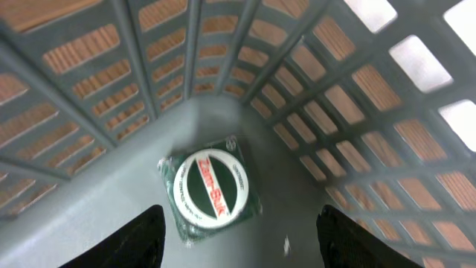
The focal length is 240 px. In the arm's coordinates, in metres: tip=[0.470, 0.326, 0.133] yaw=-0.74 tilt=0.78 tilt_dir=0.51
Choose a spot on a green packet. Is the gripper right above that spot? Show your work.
Green packet: at (213, 199)
Going straight down, the gripper lands at: (204, 211)
Offset right in the picture ≈ 0.006 m
Offset up in the picture ≈ 0.008 m
Picture right, in the arm's axes = (cos(yaw), sin(yaw)) = (cos(-0.74), sin(-0.74)) = (0.738, -0.674)
Picture up, in the arm's axes = (-sin(yaw), cos(yaw)) = (0.674, 0.738)
Move = offset right × picture right + offset up × picture up = 0.006 × (0.738, -0.674) + 0.008 × (0.674, 0.738) = (0.010, 0.002) m
New position = tip + move = (0.470, 0.326) + (0.010, 0.002) = (0.480, 0.328) m
Length of the move = √(0.010² + 0.002²) = 0.010 m
Lined up (within 0.02 m)? 0.010 < 0.02, so yes
